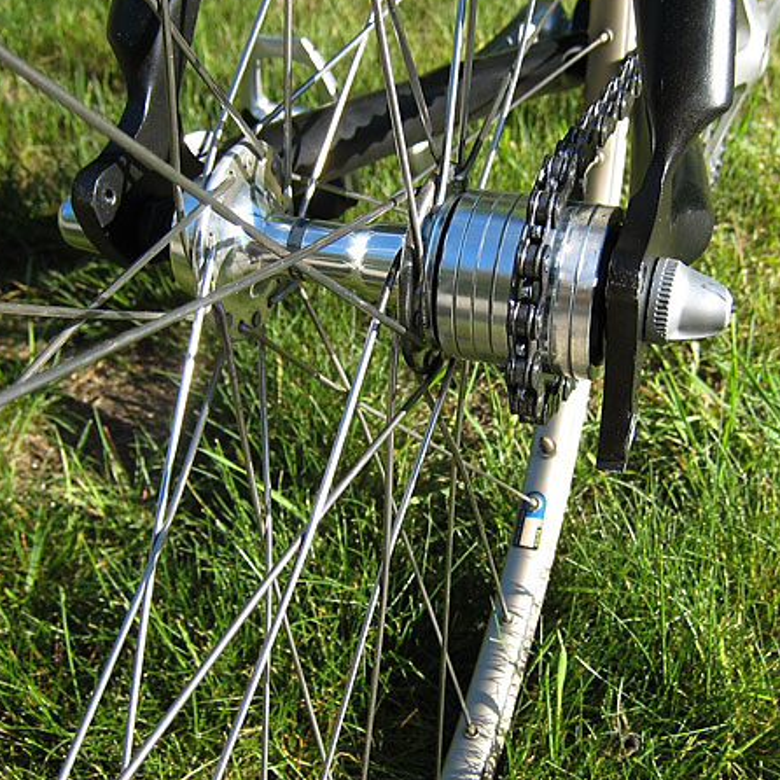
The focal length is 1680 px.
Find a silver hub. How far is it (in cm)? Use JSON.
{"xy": [448, 275], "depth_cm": 45.4}
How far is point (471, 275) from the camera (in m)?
0.450
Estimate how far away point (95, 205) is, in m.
0.459
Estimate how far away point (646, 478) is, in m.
0.678
